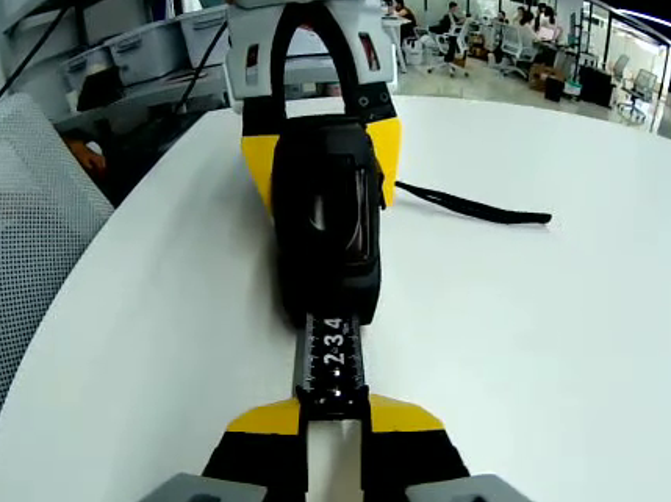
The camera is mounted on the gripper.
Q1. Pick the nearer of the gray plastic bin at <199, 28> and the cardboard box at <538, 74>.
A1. The gray plastic bin.

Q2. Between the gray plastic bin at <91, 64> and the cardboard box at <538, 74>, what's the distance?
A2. 464.8 cm.

